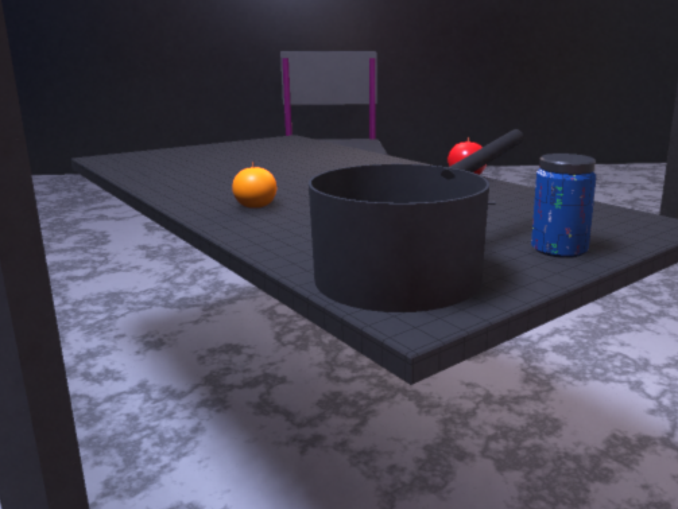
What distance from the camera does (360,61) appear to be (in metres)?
2.62

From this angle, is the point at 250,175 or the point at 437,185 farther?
the point at 250,175

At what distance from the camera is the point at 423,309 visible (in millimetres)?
611

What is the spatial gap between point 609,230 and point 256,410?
101.6 centimetres

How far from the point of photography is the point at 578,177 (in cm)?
70.8

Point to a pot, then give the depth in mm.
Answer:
(402, 237), 581 mm

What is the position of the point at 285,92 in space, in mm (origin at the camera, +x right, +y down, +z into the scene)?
(-236, -721, 2652)

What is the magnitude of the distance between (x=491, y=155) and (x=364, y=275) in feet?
0.94

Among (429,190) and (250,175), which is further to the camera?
(250,175)

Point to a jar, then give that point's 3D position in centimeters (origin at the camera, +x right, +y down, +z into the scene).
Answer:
(564, 205), at (27.8, -6.1, 71.9)

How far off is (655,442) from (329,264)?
44.10 inches

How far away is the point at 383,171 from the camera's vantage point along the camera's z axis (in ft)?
2.48

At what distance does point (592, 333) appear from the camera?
6.125 feet

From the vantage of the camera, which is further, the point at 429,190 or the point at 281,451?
the point at 281,451

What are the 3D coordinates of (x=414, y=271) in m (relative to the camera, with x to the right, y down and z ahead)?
(0.075, 0.016, 0.594)

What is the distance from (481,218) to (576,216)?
0.576 feet

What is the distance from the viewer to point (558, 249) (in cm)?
73.9

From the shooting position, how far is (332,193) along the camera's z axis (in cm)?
72.9

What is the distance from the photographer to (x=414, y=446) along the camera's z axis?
138.7 cm
